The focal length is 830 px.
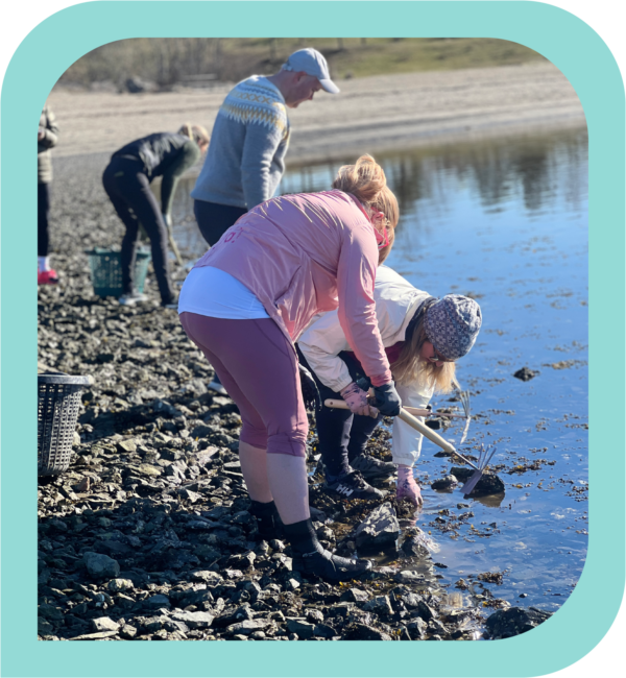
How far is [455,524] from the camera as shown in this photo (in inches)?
149

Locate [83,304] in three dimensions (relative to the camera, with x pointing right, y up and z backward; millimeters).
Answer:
(-2127, 325, -7754)

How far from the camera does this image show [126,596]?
313cm

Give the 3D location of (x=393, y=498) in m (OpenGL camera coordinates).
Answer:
(0.39, -0.76, -4.01)

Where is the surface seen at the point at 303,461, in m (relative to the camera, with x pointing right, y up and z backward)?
(-0.04, -0.46, -3.11)

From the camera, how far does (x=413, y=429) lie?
3.88 metres

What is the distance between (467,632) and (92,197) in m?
15.1

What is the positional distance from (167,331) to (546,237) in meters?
5.31

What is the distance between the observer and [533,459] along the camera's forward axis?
438cm

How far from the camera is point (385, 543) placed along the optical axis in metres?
3.53

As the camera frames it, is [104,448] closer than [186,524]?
No

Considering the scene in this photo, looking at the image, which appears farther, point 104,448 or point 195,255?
point 195,255

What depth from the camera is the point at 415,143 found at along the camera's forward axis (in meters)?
21.8

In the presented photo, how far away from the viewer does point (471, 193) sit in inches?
554

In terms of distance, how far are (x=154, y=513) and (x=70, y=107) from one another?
2635 cm

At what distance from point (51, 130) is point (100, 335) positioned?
236 cm

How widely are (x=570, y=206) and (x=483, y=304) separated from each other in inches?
208

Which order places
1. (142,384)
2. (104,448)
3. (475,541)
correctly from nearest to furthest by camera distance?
(475,541) < (104,448) < (142,384)

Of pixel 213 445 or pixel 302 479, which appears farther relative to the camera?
pixel 213 445

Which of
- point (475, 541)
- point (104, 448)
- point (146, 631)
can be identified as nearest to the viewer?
point (146, 631)

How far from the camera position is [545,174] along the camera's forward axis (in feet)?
49.8

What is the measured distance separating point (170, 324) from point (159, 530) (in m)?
3.55

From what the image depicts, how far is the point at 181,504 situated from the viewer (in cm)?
387
